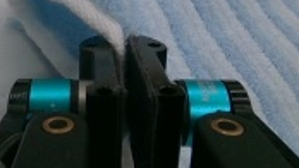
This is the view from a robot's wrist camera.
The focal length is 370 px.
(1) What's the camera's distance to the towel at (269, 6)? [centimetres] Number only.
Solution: 19.5
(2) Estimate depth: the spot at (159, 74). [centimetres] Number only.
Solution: 8.7
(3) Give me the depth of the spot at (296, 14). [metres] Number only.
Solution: 0.202
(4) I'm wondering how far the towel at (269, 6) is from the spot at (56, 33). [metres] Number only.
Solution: 0.123
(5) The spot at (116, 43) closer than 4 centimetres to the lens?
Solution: no
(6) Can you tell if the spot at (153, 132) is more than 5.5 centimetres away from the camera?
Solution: yes
